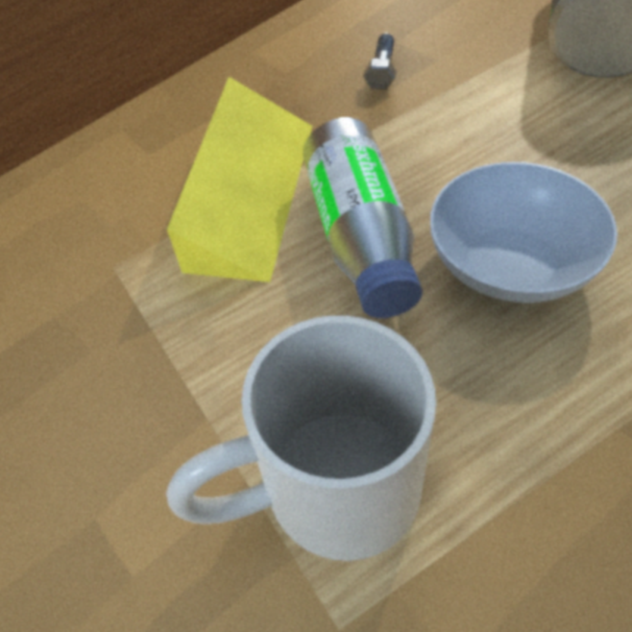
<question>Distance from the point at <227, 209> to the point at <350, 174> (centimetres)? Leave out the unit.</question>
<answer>7.3</answer>
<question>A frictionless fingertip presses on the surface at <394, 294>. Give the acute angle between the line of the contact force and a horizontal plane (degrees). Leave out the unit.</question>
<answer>0</answer>
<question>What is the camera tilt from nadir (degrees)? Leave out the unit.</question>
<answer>35</answer>
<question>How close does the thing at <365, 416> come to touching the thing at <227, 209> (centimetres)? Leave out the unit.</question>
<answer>8.5</answer>
